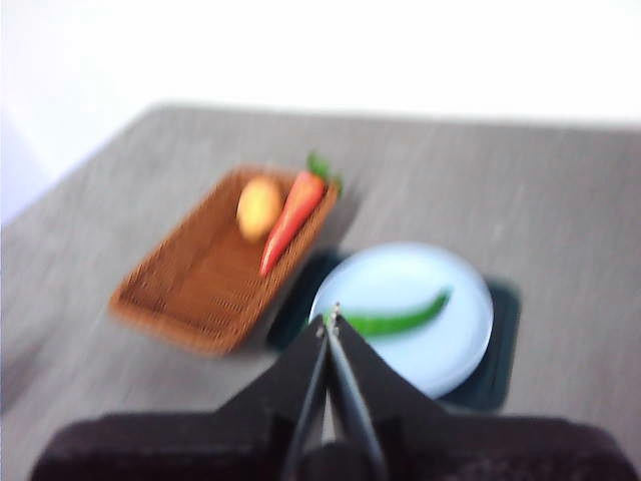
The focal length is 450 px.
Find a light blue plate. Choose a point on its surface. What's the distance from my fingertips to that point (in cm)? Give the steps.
Where the fingertips would meet: at (332, 347), depth ≈ 12.3 cm
Light blue plate: at (388, 278), depth ≈ 56.0 cm
Forward = object depth − fingertip depth = 56.0 − 12.3 = 43.7 cm
Right of the fingertips ≈ 7.3 cm
Down from the fingertips ≈ 1.9 cm
Total distance = √(forward² + right² + down²) = √(43.7² + 7.3² + 1.9²) = 44.3 cm
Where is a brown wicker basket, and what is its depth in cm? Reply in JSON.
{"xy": [196, 293], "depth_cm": 59.9}
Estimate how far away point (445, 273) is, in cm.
53.8
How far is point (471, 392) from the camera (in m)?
0.444
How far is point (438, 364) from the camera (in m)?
0.468
